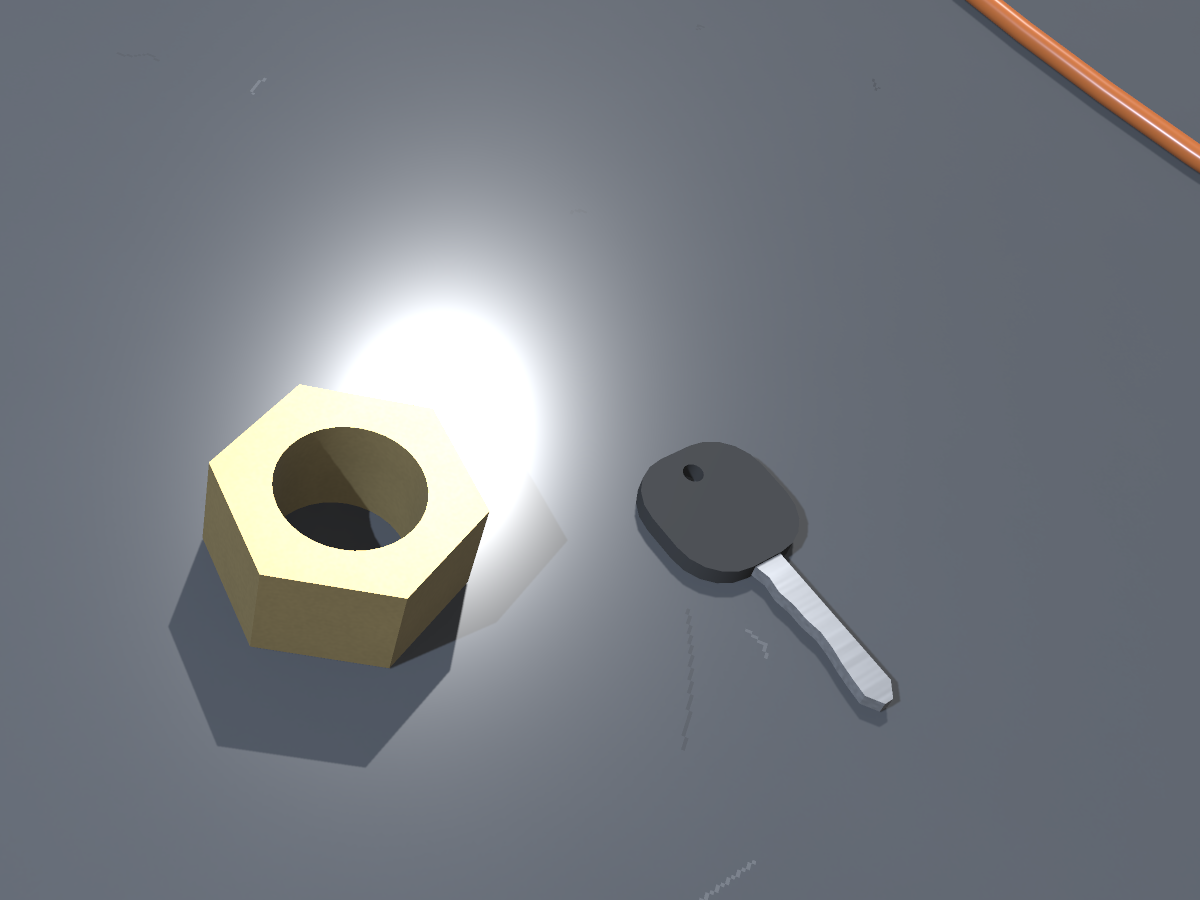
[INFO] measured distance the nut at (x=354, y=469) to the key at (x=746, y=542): 71 mm
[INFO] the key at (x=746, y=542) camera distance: 290 mm
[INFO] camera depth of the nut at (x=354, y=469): 272 mm
